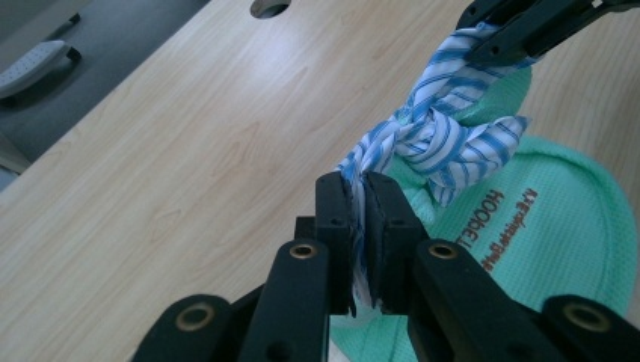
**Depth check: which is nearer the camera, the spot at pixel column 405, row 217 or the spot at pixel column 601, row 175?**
spot at pixel column 405, row 217

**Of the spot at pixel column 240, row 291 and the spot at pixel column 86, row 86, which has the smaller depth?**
spot at pixel column 240, row 291

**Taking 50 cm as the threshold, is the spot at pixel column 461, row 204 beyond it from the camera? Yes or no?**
no

